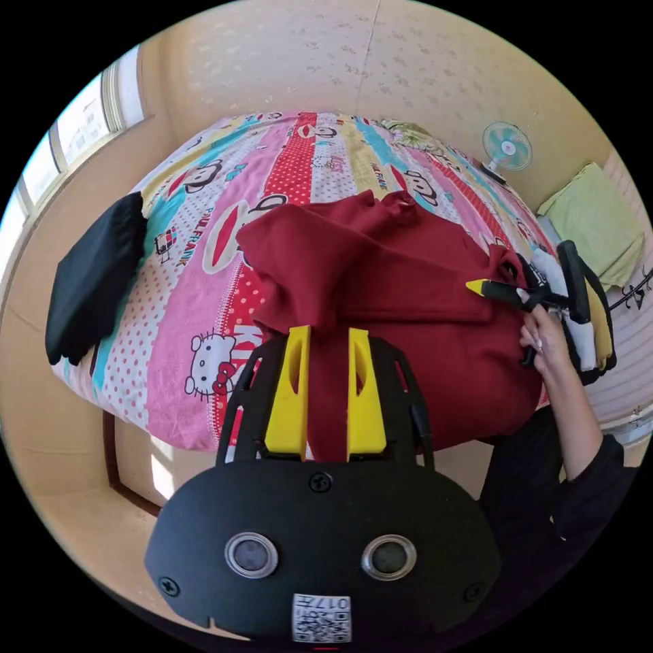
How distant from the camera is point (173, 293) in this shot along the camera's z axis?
0.808 feet

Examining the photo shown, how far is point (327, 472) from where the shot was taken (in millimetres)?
49

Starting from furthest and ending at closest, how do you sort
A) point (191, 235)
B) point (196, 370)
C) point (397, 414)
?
point (191, 235) > point (196, 370) > point (397, 414)

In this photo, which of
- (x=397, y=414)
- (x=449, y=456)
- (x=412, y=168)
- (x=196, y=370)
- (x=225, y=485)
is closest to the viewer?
(x=225, y=485)

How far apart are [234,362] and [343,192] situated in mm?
409

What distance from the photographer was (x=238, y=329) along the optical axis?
232 mm

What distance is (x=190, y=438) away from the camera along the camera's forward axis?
0.188 metres

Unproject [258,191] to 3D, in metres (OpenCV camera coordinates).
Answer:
(-0.158, -0.318, 0.348)

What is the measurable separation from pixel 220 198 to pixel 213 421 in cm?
46.0

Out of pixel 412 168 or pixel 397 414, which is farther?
pixel 412 168

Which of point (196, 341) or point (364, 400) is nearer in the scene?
point (364, 400)

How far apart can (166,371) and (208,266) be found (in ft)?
0.591

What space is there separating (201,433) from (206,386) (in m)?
0.064

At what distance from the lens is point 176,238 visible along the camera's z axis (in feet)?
0.948

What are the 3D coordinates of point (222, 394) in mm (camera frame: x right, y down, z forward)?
(-126, 73, 200)

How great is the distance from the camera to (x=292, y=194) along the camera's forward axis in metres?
0.345

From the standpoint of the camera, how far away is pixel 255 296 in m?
0.254

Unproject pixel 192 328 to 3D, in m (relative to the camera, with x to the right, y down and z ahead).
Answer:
(-0.189, -0.006, 0.226)

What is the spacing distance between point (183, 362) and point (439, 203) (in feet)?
2.290

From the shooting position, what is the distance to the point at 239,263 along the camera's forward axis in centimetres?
27.6

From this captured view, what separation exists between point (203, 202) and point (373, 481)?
55.2 cm

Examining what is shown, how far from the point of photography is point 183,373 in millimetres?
202

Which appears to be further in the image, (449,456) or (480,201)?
(449,456)
